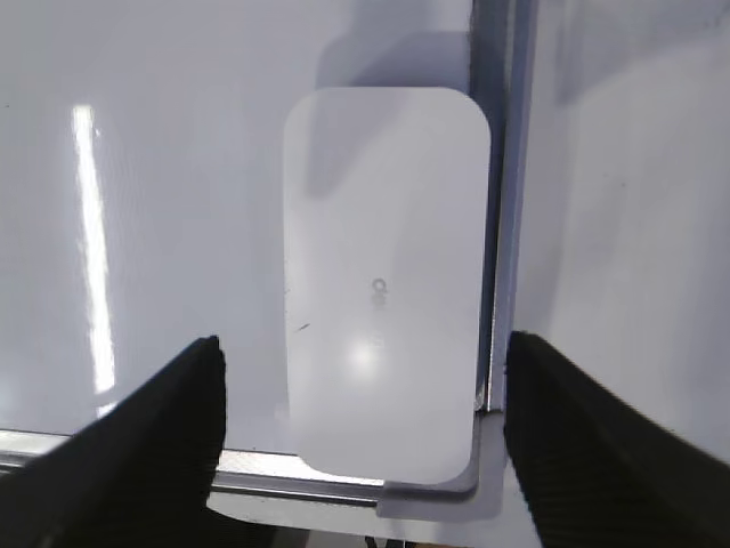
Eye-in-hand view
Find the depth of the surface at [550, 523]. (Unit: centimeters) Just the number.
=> 10
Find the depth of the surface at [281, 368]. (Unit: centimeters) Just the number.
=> 22
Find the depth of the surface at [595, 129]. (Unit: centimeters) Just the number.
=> 19
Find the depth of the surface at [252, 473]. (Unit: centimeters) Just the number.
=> 23
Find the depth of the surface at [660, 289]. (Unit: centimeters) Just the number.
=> 20
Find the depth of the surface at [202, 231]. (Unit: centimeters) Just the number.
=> 22
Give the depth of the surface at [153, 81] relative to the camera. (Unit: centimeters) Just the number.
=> 20
